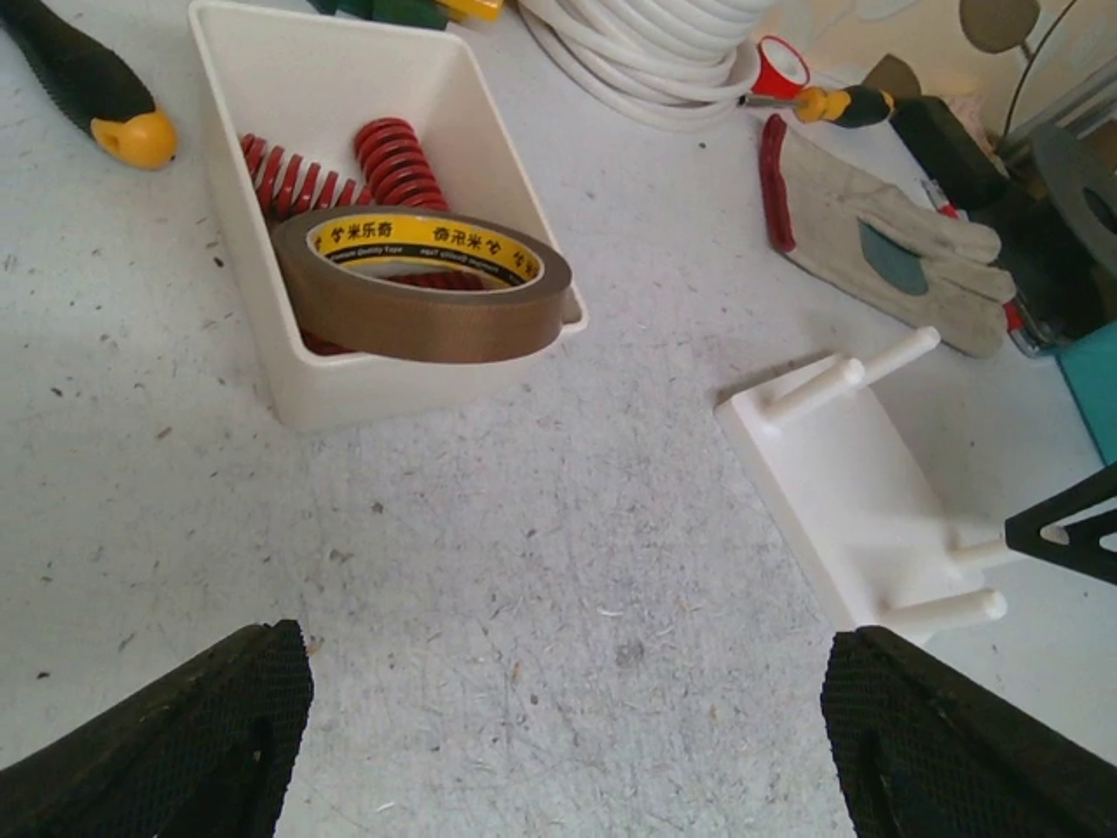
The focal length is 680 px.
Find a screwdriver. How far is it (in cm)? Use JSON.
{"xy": [95, 88], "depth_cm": 24.8}
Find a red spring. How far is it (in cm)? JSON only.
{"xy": [390, 152], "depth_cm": 29.8}
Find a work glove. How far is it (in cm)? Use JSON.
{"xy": [910, 261], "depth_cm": 52.2}
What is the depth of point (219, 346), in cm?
25.8
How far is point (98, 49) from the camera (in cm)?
25.3
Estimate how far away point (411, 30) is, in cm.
27.3
